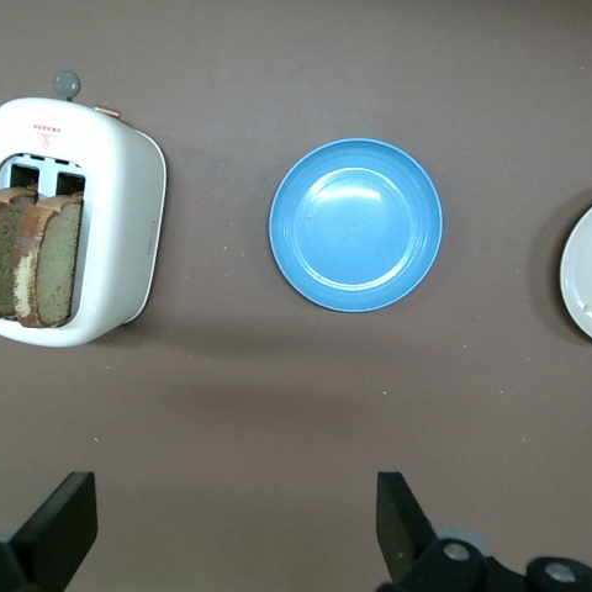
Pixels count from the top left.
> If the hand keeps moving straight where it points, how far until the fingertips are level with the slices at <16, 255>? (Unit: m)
Close to 0.195 meters.
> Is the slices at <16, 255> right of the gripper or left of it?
Should be left.
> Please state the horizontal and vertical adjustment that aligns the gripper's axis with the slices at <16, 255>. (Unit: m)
It's 0.176 meters to the left and 0.079 meters up in the gripper's frame.
